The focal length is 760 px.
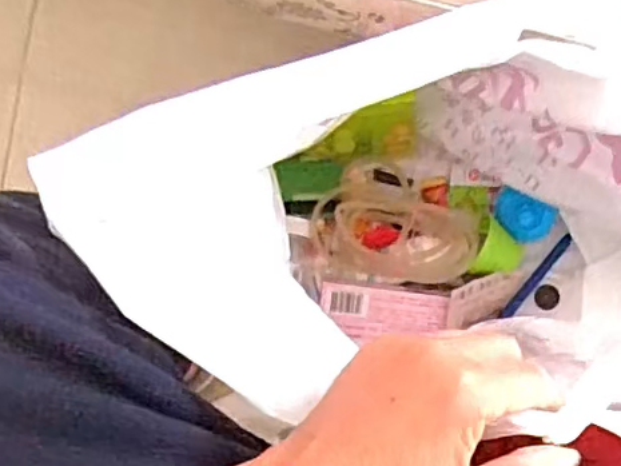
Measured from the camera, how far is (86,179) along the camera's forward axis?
1.364 feet

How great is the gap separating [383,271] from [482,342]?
37.6cm

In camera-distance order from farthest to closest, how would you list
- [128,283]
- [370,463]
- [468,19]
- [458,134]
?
[458,134] → [468,19] → [128,283] → [370,463]

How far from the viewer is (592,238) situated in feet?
2.28

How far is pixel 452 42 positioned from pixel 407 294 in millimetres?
317

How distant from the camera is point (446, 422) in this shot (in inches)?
11.26

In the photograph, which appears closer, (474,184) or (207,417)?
(207,417)

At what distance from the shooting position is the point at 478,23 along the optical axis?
43.1cm

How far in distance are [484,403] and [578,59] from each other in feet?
0.77

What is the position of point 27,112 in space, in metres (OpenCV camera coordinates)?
(-0.267, -0.113, 0.832)

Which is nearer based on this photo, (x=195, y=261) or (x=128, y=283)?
(x=128, y=283)

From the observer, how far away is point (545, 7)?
428mm

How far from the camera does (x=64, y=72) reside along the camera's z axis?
0.83m

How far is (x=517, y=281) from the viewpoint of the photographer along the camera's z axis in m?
0.73

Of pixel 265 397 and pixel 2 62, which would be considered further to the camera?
pixel 2 62

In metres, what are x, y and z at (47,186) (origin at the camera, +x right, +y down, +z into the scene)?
(-0.120, -0.020, 0.396)

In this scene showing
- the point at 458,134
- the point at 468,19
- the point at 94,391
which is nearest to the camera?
the point at 94,391

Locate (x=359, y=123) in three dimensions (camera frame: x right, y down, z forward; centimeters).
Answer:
(4.8, -10.1, 72.6)

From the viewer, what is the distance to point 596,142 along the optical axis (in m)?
0.57

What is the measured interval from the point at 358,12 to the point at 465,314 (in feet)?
0.92

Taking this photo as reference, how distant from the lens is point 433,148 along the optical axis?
74.8 centimetres

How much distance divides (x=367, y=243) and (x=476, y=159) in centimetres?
13.4

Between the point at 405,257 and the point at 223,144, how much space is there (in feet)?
0.89
